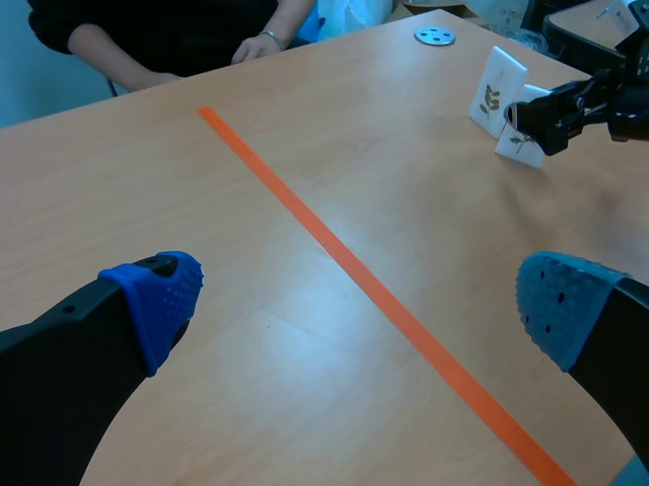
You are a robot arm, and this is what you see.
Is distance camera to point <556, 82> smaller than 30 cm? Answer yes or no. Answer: no
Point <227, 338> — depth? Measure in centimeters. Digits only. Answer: 33.9
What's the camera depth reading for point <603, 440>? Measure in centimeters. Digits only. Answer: 29.4
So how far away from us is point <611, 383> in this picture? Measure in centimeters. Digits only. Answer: 8.5
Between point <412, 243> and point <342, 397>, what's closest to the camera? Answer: point <342, 397>
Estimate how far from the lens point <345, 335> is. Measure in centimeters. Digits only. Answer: 34.2
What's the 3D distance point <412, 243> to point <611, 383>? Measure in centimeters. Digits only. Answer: 32.7
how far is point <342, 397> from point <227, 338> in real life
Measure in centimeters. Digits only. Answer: 10.8
